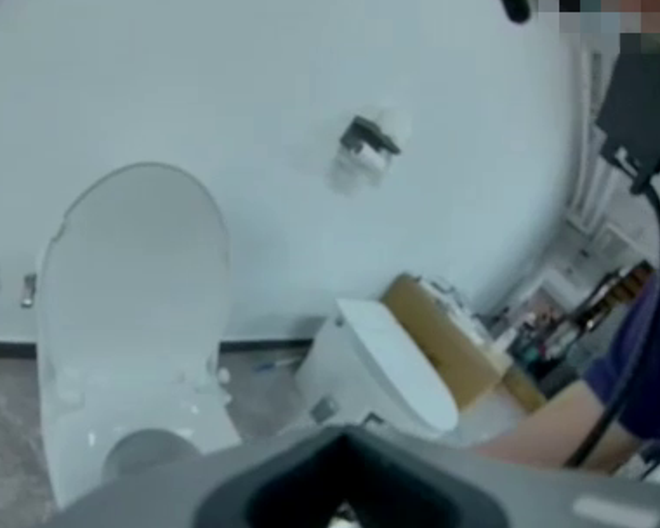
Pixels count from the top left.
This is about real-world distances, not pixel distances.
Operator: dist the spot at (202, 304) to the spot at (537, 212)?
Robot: Approx. 123 inches
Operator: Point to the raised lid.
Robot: (127, 287)
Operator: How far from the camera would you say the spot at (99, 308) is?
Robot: Approx. 14 inches
